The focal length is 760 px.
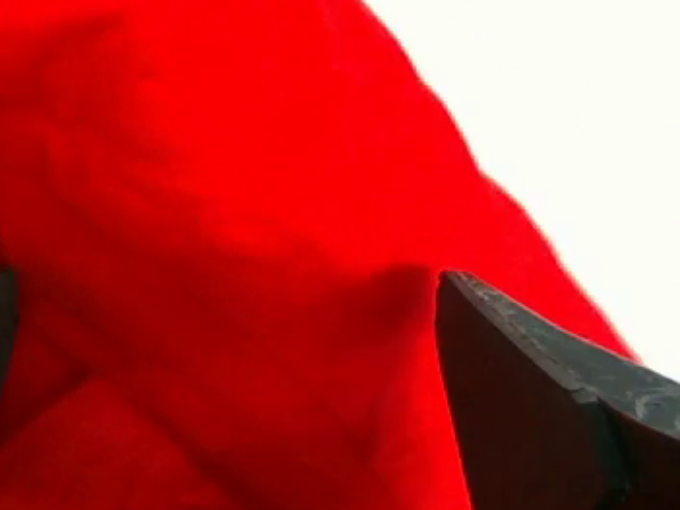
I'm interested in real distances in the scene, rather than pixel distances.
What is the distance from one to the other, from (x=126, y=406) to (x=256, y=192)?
2.03 inches

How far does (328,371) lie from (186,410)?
30 mm

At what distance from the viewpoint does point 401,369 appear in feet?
0.553

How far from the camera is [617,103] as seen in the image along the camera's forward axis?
0.697ft

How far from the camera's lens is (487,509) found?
0.406 feet

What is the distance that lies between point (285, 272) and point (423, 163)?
0.133 ft

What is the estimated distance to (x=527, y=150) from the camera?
201mm

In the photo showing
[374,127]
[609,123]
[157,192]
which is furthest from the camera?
[609,123]

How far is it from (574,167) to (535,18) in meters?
0.041

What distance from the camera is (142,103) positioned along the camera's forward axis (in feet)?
0.446

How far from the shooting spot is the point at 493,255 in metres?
0.177

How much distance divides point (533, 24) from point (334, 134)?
0.073 metres

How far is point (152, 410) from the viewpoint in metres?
0.154

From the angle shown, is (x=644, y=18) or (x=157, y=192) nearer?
(x=157, y=192)

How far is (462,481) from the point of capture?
18.1cm

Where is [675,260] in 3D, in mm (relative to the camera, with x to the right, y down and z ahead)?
(96, 1, 231)

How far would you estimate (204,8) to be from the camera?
13.9 centimetres

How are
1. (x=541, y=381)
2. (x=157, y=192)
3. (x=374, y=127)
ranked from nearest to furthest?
(x=541, y=381)
(x=157, y=192)
(x=374, y=127)

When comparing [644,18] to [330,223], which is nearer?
[330,223]

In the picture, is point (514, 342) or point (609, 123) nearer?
point (514, 342)

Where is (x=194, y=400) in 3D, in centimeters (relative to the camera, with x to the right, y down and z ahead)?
(-2.9, 2.9, 15.3)

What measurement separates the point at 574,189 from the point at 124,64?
0.419 feet

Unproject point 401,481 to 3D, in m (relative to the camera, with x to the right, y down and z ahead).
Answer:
(0.013, 0.049, 0.173)
